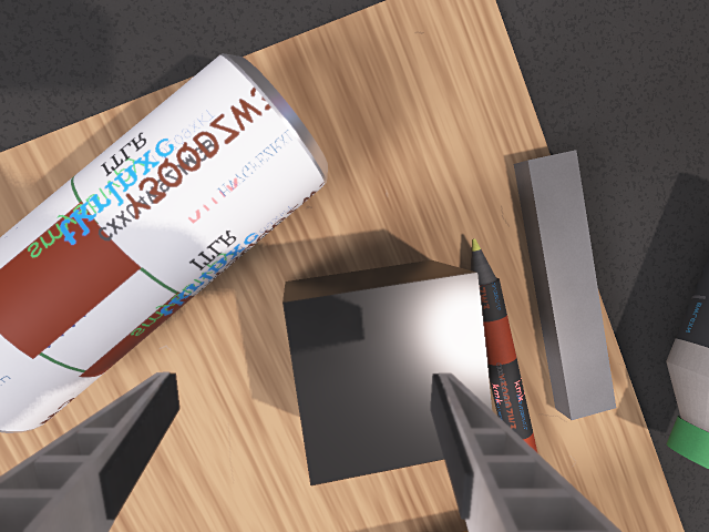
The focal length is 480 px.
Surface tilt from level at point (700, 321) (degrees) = 85°
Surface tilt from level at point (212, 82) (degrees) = 39°
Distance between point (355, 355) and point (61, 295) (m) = 0.086 m
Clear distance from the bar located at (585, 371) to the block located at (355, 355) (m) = 0.043 m
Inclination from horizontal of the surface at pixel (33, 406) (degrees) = 52°
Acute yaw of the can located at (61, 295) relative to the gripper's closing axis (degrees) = 41°
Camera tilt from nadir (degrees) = 9°
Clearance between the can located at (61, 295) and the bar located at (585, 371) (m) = 0.082 m
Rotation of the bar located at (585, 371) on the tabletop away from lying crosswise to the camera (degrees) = 78°
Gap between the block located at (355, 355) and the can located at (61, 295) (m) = 0.019 m
